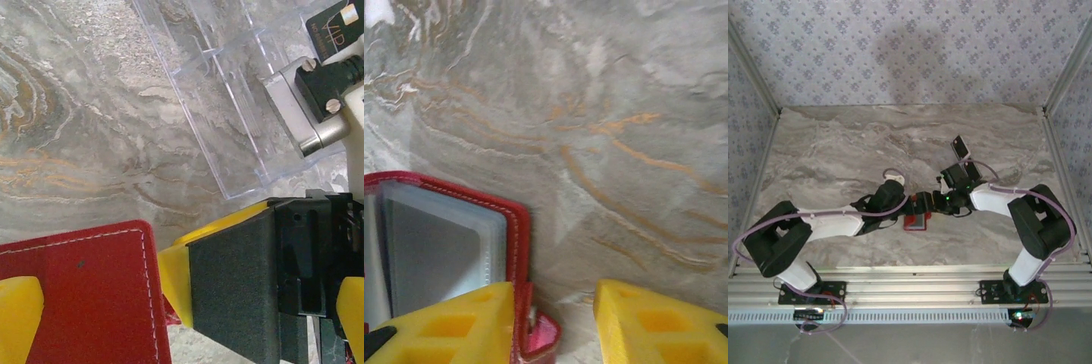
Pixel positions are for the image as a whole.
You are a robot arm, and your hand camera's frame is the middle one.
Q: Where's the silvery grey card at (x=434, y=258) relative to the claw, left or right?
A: I'm going with left.
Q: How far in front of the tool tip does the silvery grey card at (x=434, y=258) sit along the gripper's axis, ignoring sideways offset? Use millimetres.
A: Estimated 24 millimetres.
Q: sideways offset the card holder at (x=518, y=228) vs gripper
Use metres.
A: 0.013 metres left, approximately.
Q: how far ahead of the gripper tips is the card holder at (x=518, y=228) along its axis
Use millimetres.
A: Roughly 17 millimetres.
